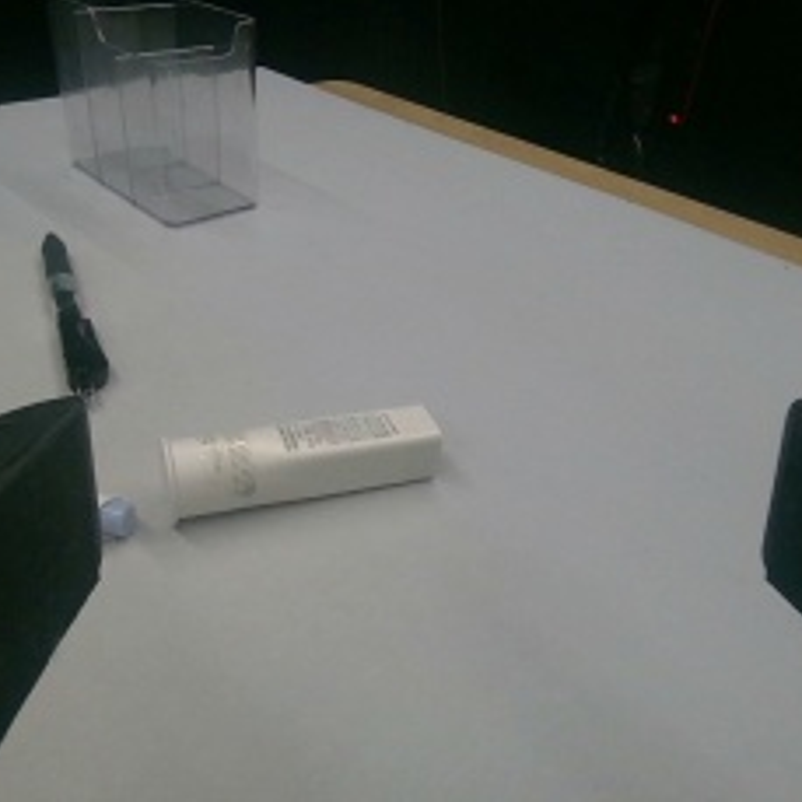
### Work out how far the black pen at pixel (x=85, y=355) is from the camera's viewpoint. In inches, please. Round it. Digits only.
11

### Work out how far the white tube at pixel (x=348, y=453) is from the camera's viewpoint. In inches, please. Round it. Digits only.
9

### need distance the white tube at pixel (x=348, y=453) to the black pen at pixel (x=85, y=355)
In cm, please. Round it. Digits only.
12

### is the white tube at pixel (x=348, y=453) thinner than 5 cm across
yep

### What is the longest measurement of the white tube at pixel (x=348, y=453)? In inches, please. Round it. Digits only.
3

